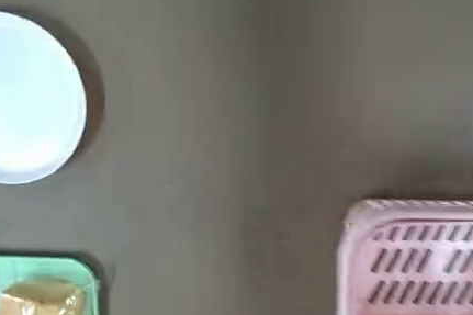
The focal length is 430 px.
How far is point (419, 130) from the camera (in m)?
0.480
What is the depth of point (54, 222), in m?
0.504
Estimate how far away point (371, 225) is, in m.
0.346
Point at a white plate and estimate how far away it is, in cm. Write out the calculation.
Pixel: (10, 91)
Edge pixels: (11, 14), (11, 183)
Span in pixels = 183 - 14 = 169 px
True span ~ 18.3 cm
Depth = focal length * true span / span in pixels = 430 * 18.3 / 169 = 46.6 cm
